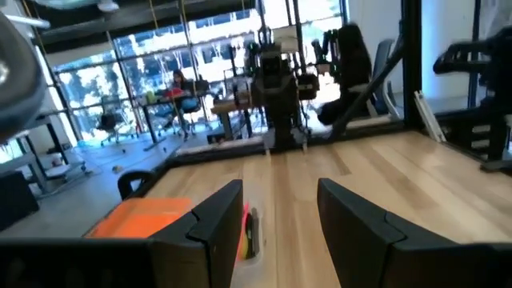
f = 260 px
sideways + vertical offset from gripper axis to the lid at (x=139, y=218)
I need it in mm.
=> 227 mm left / 228 mm down
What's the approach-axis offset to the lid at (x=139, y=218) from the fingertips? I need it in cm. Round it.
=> 30 cm
